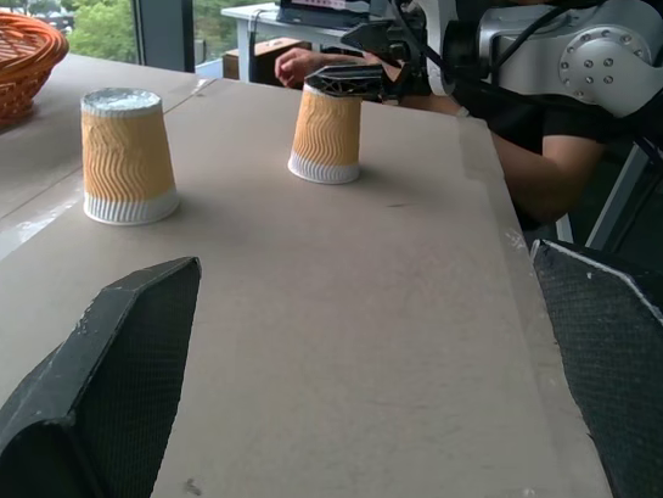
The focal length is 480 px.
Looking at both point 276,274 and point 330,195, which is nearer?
point 276,274

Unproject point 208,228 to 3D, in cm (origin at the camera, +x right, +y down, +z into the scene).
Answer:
(-9.1, -1.5, 35.4)

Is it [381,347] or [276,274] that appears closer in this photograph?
[381,347]

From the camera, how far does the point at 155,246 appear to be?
0.327m

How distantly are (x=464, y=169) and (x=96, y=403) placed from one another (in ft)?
1.580

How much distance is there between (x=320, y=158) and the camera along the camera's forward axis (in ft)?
1.398

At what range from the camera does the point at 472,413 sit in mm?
239

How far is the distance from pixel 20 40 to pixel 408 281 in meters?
0.470

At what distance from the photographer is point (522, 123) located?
80.5 centimetres

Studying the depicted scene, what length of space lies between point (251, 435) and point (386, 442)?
6.1 cm

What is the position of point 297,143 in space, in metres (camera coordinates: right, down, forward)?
(-0.031, -0.096, 0.435)

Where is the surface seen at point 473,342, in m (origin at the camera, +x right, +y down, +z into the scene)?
(0.083, 0.055, 0.283)

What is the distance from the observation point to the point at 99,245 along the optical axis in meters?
0.320

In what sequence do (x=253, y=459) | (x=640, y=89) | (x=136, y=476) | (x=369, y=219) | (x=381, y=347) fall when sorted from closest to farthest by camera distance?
1. (x=136, y=476)
2. (x=253, y=459)
3. (x=381, y=347)
4. (x=640, y=89)
5. (x=369, y=219)

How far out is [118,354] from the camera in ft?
0.217

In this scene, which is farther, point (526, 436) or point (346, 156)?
point (346, 156)

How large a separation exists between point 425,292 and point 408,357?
6.3 centimetres

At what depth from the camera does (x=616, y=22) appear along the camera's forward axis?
0.987 ft

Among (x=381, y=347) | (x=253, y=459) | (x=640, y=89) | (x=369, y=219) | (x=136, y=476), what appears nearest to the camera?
(x=136, y=476)

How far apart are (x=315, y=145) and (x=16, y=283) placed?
25.0 centimetres

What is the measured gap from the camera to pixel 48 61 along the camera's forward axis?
0.432 metres

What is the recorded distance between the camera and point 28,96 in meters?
0.459

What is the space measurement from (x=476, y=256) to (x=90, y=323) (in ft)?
1.075
